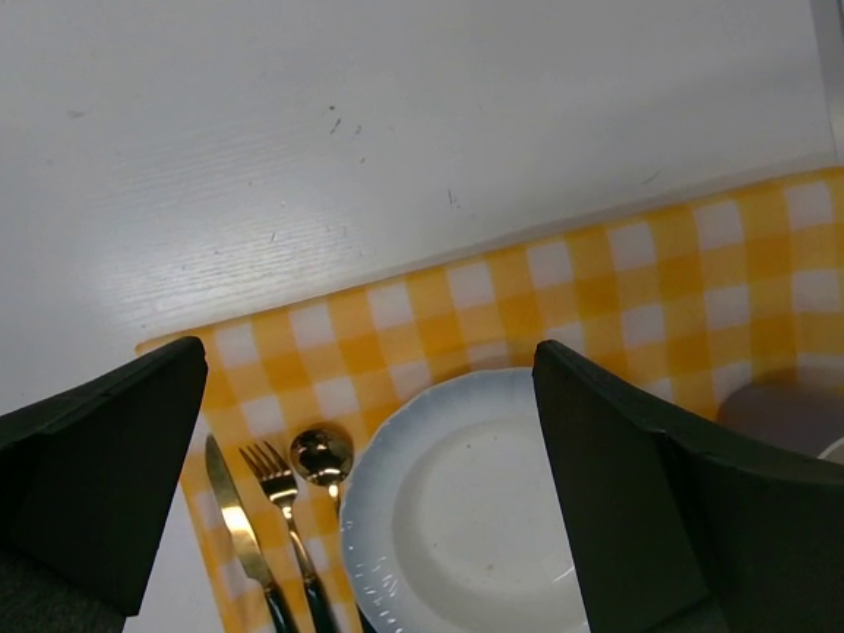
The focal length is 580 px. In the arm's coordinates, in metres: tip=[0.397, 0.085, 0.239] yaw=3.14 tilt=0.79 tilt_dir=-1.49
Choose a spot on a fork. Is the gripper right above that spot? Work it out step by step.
Fork: at (269, 468)
Going straight down, the gripper lands at: (411, 282)
Error right in the image ~ -0.094 m
Error up in the image ~ -0.125 m
Image right, in the arm's axes = (cos(yaw), sin(yaw)) = (cos(3.14), sin(3.14)) = (-1.000, 0.002)
Image up, in the arm's axes = (-sin(yaw), cos(yaw)) = (-0.002, -1.000)
Move = error right * image right + error up * image up = -0.094 * (-1.000, 0.002) + (-0.125) * (-0.002, -1.000) = (0.094, 0.125) m
New position = tip + move = (0.397, 0.085) + (0.094, 0.125) = (0.491, 0.210) m
Length of the move = sqrt(0.094**2 + 0.125**2) = 0.156 m
Lined up (within 0.02 m)? 0.156 >= 0.02, so no
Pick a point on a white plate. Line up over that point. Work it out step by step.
White plate: at (452, 527)
Going straight down, the gripper lands at: (411, 282)
Error right in the image ~ 0.027 m
Error up in the image ~ -0.160 m
Image right, in the arm's axes = (cos(yaw), sin(yaw)) = (cos(3.14), sin(3.14)) = (-1.000, 0.002)
Image up, in the arm's axes = (-sin(yaw), cos(yaw)) = (-0.002, -1.000)
Move = error right * image right + error up * image up = 0.027 * (-1.000, 0.002) + (-0.160) * (-0.002, -1.000) = (-0.027, 0.160) m
New position = tip + move = (0.397, 0.085) + (-0.027, 0.160) = (0.370, 0.245) m
Length of the move = sqrt((-0.027)**2 + 0.160**2) = 0.162 m
Lined up already (within 0.02 m)? 0.162 >= 0.02, so no
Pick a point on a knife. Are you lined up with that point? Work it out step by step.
Knife: at (247, 551)
Going straight down, the gripper lands at: (411, 282)
Error right in the image ~ -0.111 m
Error up in the image ~ -0.185 m
Image right, in the arm's axes = (cos(yaw), sin(yaw)) = (cos(3.14), sin(3.14)) = (-1.000, 0.002)
Image up, in the arm's axes = (-sin(yaw), cos(yaw)) = (-0.002, -1.000)
Move = error right * image right + error up * image up = -0.111 * (-1.000, 0.002) + (-0.185) * (-0.002, -1.000) = (0.111, 0.185) m
New position = tip + move = (0.397, 0.085) + (0.111, 0.185) = (0.508, 0.270) m
Length of the move = sqrt(0.111**2 + 0.185**2) = 0.216 m
Lined up (within 0.02 m)? 0.216 >= 0.02, so no
